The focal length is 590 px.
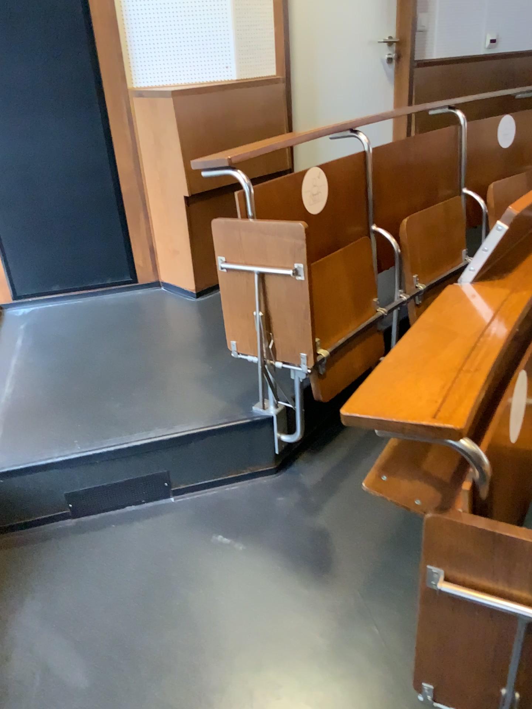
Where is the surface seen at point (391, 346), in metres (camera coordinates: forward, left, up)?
(1.90, -0.41, 0.00)

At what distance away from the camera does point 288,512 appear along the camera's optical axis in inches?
69.8

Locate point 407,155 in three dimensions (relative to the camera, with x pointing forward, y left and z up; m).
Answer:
(2.29, -0.55, 0.75)

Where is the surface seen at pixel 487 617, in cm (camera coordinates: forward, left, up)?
(88, -33, -40)

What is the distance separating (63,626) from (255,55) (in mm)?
2390

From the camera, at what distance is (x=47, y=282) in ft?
9.04

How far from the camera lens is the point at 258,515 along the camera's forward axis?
1.77 m

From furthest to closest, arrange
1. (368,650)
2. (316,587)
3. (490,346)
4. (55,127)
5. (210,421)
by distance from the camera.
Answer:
(55,127), (210,421), (316,587), (368,650), (490,346)

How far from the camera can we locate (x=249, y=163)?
98.7 inches

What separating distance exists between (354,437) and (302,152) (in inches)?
46.1

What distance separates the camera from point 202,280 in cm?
276

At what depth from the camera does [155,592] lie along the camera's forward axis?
153cm

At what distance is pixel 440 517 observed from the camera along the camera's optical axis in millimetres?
846

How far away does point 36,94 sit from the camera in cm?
242

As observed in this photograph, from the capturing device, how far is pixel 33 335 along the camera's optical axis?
2486 mm

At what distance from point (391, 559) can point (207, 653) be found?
537 mm

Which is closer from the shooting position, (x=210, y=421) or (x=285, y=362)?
(x=285, y=362)

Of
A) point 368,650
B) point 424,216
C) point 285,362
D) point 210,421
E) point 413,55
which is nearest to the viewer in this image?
point 368,650

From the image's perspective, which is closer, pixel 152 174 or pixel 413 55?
pixel 152 174

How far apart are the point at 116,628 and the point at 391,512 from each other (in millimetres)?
814

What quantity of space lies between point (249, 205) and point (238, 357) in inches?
20.1

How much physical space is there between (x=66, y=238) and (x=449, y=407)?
89.2 inches
